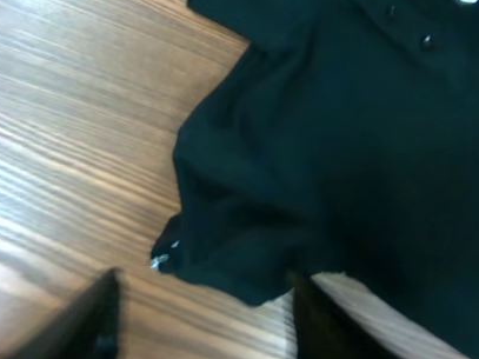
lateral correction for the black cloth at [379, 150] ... right
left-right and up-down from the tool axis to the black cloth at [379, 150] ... right 5.8 in, down 2.8 in
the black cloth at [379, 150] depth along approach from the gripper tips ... 8.8 in
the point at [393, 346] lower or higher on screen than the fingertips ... lower
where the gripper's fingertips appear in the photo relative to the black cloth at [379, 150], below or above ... below
